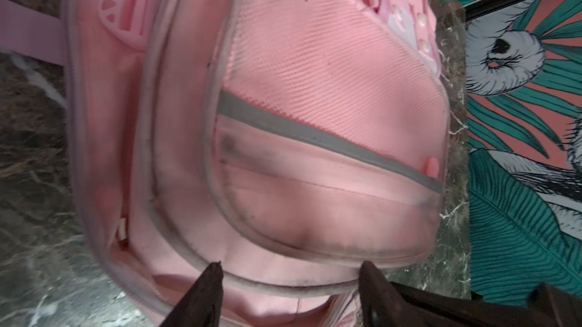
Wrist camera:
Query: Which of the pink webbing strap near (20,26) or the grey reflective strip near (236,109) survives longer if the picture is cropped upward from its bottom?
Result: the pink webbing strap
Query: If the aim is to nudge the grey reflective strip near (236,109) so it ends up further from the pink webbing strap near (20,26), should the gripper contact the grey reflective strip near (236,109) on its left or right side from the camera's perspective?
Result: left
Query: Which way do you tap the pink webbing strap near (20,26), right or left in this view, to open the gap between it and the grey reflective strip near (236,109)?
Result: left
Query: Reading the image from its top edge downward, does the grey reflective strip near (236,109) come before the pink webbing strap near (20,26)?
Result: no
